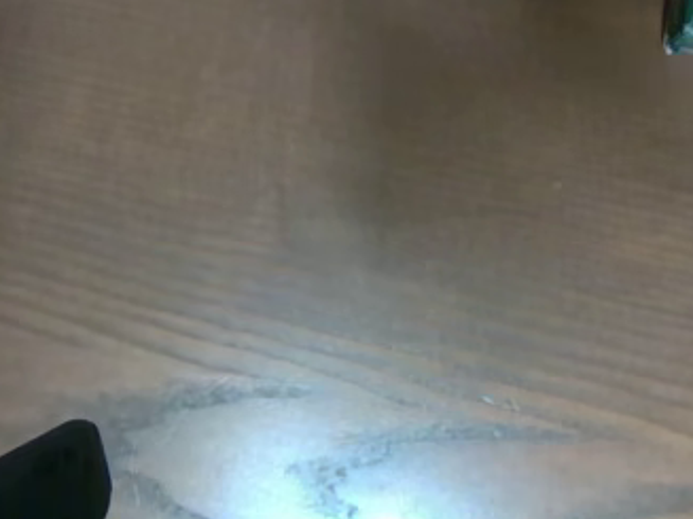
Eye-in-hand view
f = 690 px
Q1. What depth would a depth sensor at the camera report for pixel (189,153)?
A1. ~290 mm

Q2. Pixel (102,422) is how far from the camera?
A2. ~292 mm

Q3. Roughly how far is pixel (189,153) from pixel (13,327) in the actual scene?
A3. ~99 mm

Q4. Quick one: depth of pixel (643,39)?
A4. ~270 mm

